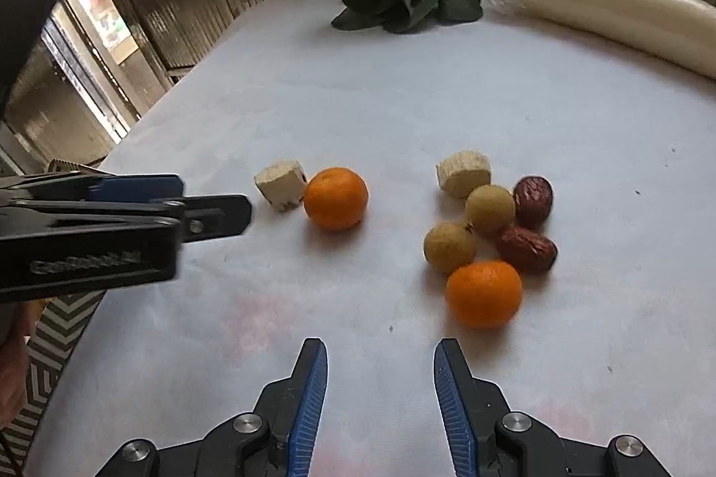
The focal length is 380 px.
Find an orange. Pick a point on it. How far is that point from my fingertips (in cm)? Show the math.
Where the fingertips would meet: at (377, 358), depth ≈ 12.9 cm
Orange: at (482, 291), depth ≈ 14.0 cm
Forward = object depth − fingertip depth = 14.0 − 12.9 = 1.1 cm
Right of the fingertips ≈ 4.0 cm
Down from the fingertips ≈ -2.2 cm
Straight-line distance = √(forward² + right² + down²) = √(1.1² + 4.0² + (-2.2)²) = 4.7 cm
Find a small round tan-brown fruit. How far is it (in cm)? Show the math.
Location: (448, 246)
Edge pixels: (425, 258), (472, 234)
Span in pixels = √((472 − 425)² + (258 − 234)²) = 53 px
True span ≈ 2.3 cm
Depth = focal length × true span / span in pixels = 380 × 2.3 / 53 = 16.5 cm
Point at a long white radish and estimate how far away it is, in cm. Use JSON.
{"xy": [653, 18], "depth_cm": 20.5}
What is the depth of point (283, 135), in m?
0.262
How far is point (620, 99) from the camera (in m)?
0.215
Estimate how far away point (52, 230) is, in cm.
7.6
